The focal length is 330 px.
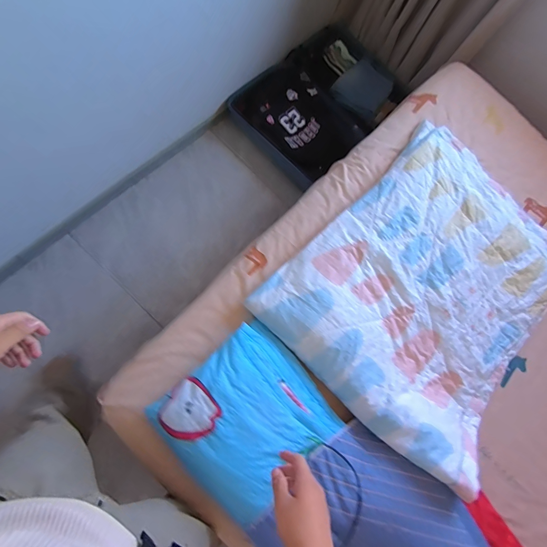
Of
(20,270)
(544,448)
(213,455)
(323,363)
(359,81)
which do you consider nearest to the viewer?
(213,455)

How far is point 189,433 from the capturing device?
2.453ft

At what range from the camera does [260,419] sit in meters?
0.778

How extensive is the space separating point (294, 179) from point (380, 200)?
65.6 centimetres

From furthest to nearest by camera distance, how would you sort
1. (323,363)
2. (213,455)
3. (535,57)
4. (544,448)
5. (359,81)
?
(535,57)
(359,81)
(544,448)
(323,363)
(213,455)

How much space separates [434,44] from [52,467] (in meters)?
1.951

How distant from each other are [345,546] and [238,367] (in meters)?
0.473

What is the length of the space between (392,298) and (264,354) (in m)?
0.408

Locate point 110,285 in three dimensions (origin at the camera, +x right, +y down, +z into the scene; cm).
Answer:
(-67.6, 5.2, 138.8)

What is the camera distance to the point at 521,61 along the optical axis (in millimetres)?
2103

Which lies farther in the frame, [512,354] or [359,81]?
[359,81]

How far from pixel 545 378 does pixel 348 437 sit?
760 millimetres

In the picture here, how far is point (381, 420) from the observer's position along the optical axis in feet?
2.783

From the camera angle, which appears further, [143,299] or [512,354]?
[143,299]

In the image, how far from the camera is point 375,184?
1.063 metres

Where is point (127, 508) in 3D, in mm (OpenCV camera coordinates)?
(-274, 441, 627)

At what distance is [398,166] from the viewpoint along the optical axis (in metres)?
1.065

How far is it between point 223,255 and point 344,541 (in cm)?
105.9

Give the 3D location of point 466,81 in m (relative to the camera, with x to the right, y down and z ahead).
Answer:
(0.764, -0.762, 1.324)

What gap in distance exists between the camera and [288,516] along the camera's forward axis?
1.284 ft

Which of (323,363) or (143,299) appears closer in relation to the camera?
(323,363)

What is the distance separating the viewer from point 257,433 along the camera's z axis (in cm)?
76.6

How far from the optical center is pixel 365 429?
0.862 meters
